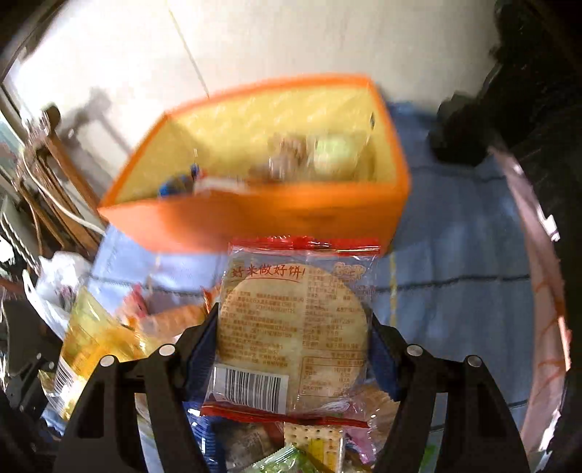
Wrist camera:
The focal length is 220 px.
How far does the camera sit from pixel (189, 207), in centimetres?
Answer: Looks like 17.0 centimetres.
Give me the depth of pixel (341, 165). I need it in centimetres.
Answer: That's 25.6 centimetres.
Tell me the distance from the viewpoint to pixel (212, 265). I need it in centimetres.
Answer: 24.8 centimetres or so.
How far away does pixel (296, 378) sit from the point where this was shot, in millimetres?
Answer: The camera is 77 millimetres from pixel (296, 378).
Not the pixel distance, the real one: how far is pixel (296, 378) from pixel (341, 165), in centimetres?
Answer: I'd say 24.1 centimetres.
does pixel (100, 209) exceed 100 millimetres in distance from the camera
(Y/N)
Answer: Y
